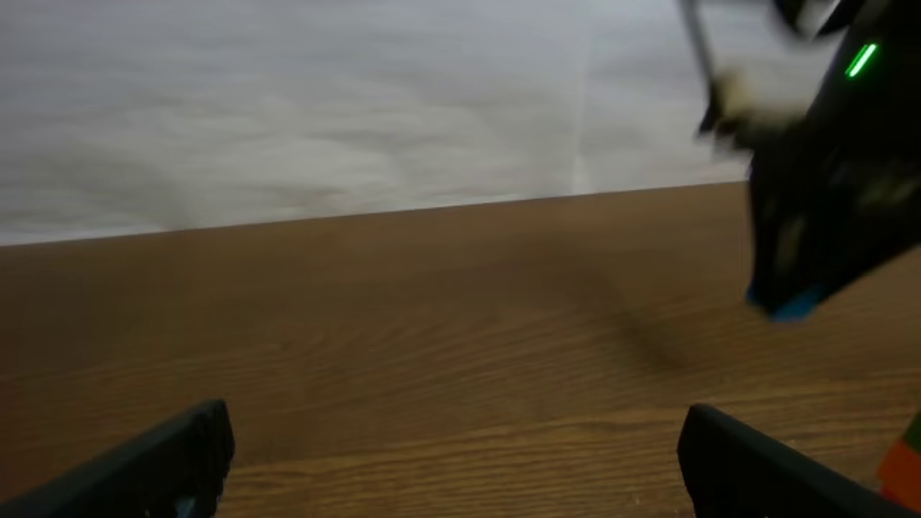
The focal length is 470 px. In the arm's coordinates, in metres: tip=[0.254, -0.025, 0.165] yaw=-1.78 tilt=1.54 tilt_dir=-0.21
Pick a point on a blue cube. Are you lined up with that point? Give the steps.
Blue cube: at (792, 307)
Spot straight below the gripper: below the image
Offset right in the image ≈ 0.184 m
Offset up in the image ≈ 0.165 m
Image right, in the arm's axes = (cos(yaw), sin(yaw)) = (cos(-1.78), sin(-1.78)) = (-0.208, -0.978)
Image up, in the arm's axes = (-sin(yaw), cos(yaw)) = (0.978, -0.208)
Move = offset right × image right + offset up × image up = 0.184 × (-0.208, -0.978) + 0.165 × (0.978, -0.208) = (0.123, -0.214) m
New position = tip + move = (0.254, -0.025) + (0.123, -0.214) = (0.377, -0.239) m
Distance to move = √(0.123² + (-0.214)²) = 0.247 m
Lined up (within 0.02 m)? 0.247 ≥ 0.02, so no
